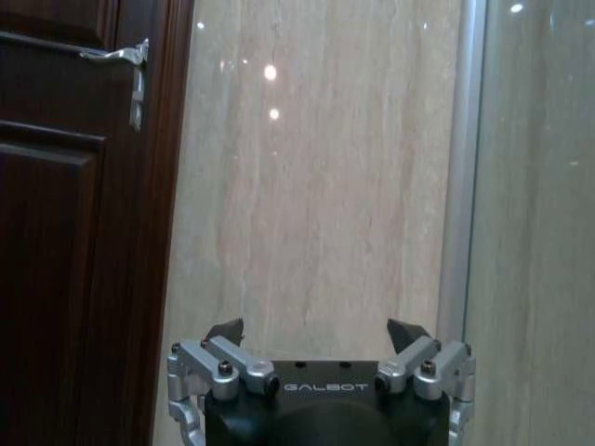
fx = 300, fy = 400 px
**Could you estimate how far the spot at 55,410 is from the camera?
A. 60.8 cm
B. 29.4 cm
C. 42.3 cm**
A. 60.8 cm

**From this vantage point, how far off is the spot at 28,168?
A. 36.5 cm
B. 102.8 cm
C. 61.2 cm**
C. 61.2 cm

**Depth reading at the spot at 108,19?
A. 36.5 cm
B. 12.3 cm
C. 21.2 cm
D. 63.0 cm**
D. 63.0 cm

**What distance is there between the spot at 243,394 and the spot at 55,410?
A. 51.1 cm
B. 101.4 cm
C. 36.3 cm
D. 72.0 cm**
D. 72.0 cm

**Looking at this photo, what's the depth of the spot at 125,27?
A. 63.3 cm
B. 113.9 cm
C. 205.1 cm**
A. 63.3 cm

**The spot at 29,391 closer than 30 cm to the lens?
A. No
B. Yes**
A. No

